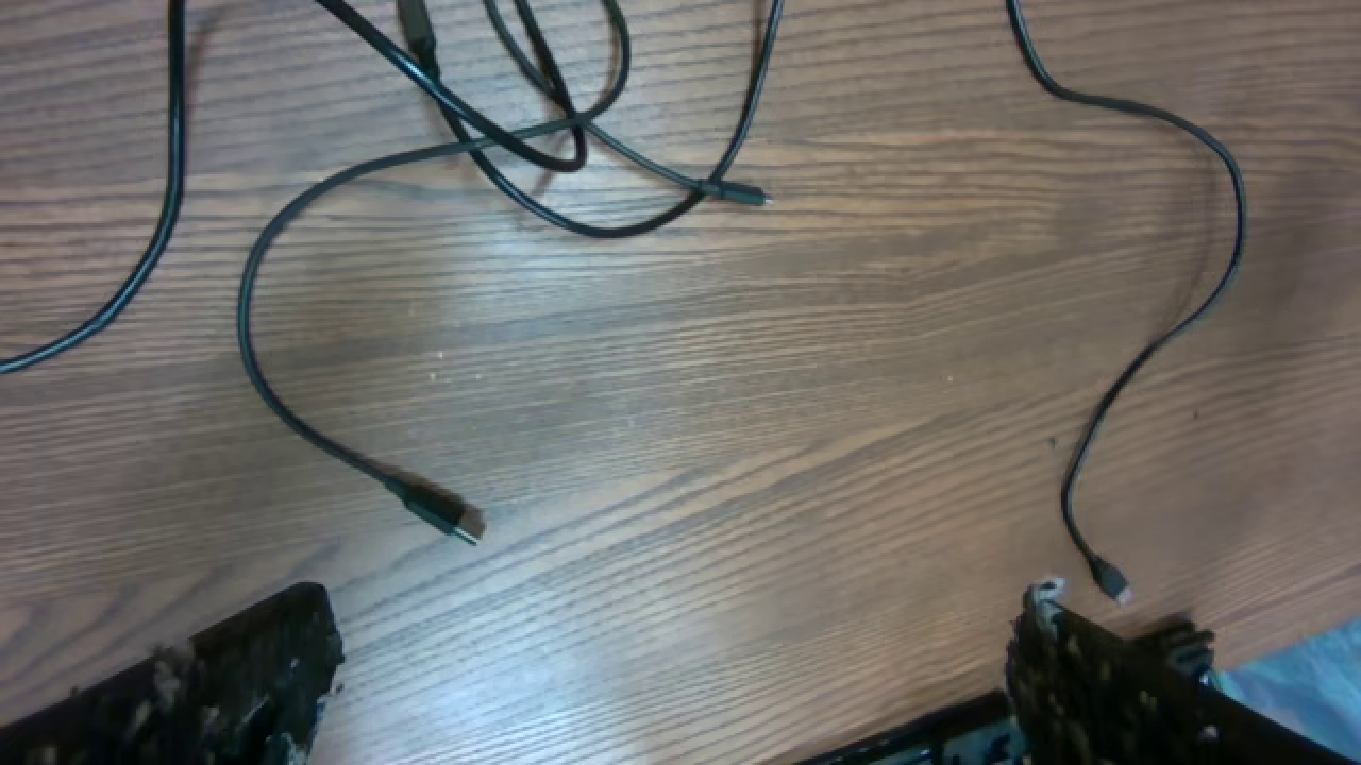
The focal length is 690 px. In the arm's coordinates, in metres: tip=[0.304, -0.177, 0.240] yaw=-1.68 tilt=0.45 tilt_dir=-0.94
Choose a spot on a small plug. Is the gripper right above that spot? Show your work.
Small plug: pixel (437, 506)
Where the gripper would land: (504, 373)
Error right in the image ≈ -0.034 m
Error up in the image ≈ -0.060 m
Image right, in the arm's axes = (cos(yaw), sin(yaw)) = (cos(-1.68), sin(-1.68)) = (-0.109, -0.994)
Image up, in the arm's axes = (-sin(yaw), cos(yaw)) = (0.994, -0.109)
Move = error right × image right + error up × image up = -0.034 × (-0.109, -0.994) + (-0.060) × (0.994, -0.109) = (-0.056, 0.040) m
Goal = tip + move = (0.304, -0.177) + (-0.056, 0.040) = (0.248, -0.137) m
Distance to move = √((-0.056)² + 0.040²) = 0.069 m
Lined up (within 0.02 m)? 0.069 ≥ 0.02, so no
